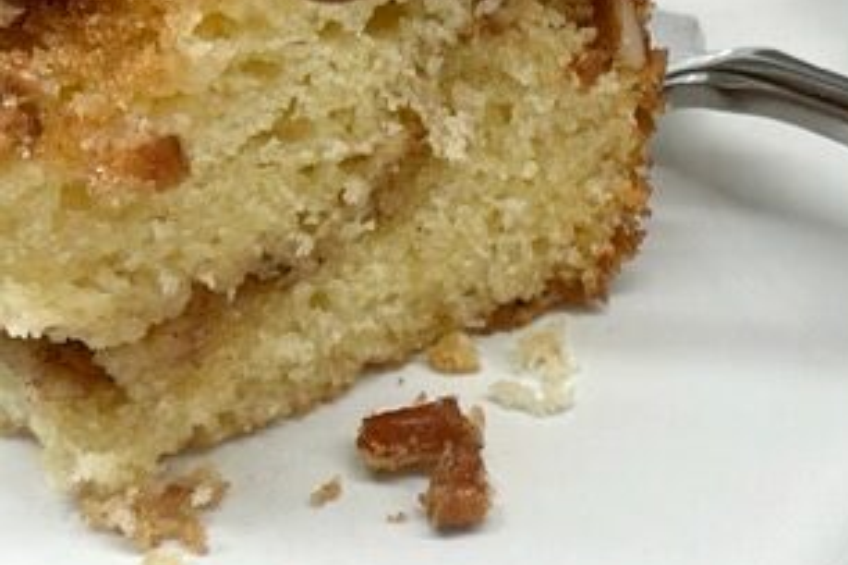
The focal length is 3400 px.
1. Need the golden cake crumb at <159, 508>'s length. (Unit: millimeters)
15 mm
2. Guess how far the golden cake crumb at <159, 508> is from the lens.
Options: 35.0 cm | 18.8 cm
35.0 cm
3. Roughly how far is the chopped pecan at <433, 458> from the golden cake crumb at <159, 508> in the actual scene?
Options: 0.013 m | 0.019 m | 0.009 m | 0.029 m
0.029 m
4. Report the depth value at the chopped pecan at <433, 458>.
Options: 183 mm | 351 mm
351 mm
